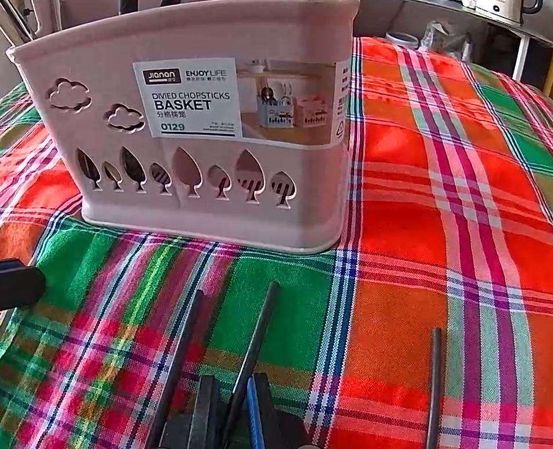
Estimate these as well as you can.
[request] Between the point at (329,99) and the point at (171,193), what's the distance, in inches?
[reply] 3.4 inches
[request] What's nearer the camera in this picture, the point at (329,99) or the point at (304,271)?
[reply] the point at (329,99)
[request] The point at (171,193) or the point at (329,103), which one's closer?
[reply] the point at (329,103)
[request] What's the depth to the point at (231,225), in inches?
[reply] 6.6 inches
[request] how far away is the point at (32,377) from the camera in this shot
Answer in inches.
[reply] 4.6 inches
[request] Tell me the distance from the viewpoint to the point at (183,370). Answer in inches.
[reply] 4.8 inches
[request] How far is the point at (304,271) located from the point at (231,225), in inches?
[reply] 1.6 inches
